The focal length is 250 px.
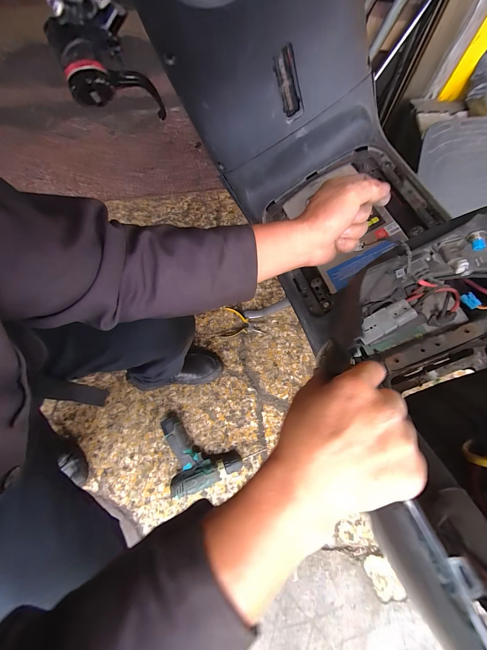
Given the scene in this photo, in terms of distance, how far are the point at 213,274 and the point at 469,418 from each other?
40.7 centimetres

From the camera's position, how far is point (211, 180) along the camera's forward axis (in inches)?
40.79

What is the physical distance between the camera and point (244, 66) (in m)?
0.45

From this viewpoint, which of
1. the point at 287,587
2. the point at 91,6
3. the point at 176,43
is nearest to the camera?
the point at 91,6

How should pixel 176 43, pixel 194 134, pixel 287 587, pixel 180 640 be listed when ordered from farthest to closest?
pixel 194 134, pixel 287 587, pixel 176 43, pixel 180 640

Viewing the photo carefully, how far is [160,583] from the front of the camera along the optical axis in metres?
0.16

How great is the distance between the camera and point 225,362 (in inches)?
31.16

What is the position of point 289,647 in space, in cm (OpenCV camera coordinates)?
(10.7, 74.8, 58.4)

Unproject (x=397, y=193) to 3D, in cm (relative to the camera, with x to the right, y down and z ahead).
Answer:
(33.8, -28.8, 55.1)

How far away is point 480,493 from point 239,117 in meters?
0.70

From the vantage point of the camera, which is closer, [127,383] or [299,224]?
[299,224]

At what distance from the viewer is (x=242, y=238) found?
0.28m

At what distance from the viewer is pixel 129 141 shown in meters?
1.15

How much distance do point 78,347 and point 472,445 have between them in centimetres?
51.2

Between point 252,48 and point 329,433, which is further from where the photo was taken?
point 252,48

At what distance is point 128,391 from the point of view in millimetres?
769

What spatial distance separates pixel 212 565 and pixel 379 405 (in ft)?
0.48

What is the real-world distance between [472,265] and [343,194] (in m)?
0.22

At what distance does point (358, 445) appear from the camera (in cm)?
16.6

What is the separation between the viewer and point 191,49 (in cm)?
41.1

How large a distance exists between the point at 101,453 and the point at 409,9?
5.988ft

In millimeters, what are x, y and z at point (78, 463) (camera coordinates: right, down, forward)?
(-449, 374, 681)
